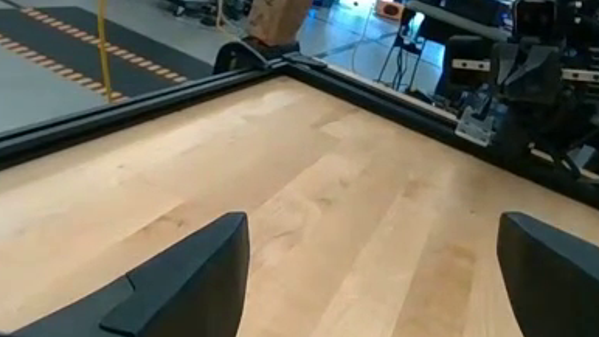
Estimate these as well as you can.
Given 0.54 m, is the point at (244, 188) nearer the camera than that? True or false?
True.
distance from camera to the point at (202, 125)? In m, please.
0.508 m.
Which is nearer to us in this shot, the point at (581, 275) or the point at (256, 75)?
The point at (581, 275).
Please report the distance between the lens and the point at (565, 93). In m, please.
0.516 m.
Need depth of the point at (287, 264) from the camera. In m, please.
0.357 m.
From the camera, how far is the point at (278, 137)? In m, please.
0.537 m.
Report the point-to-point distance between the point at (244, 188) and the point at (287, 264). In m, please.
0.094 m.
